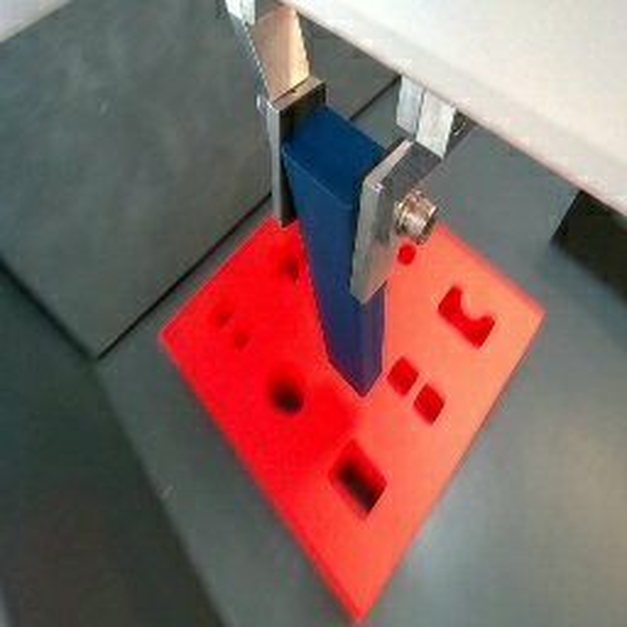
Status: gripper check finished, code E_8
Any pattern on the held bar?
No, plain solid blue

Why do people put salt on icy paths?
Salt lowers the freezing point of water, which helps the ice melt.

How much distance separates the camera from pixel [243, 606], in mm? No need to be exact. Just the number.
291

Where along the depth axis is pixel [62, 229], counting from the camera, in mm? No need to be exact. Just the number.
349

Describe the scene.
A gripper with metal fingers holds a blue bar above a red board that has differently shaped holes. The board lies on a dark grey surface, with grey panels to the left.

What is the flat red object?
It is a board with holes of various shapes cut into it.

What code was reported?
The reported code is E_8.

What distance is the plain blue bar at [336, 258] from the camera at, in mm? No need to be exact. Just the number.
158

